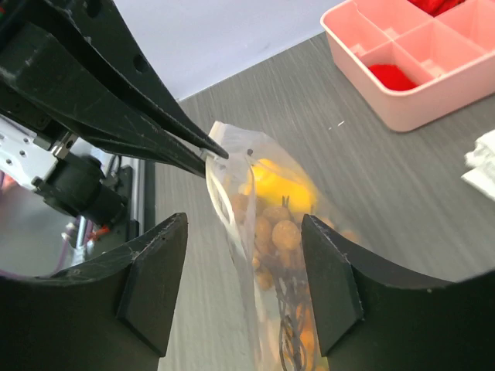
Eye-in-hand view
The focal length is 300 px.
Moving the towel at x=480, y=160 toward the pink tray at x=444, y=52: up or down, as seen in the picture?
up
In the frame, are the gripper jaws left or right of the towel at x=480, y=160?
left
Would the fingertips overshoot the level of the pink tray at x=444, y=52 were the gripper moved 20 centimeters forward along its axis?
no
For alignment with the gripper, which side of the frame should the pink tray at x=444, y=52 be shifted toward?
left
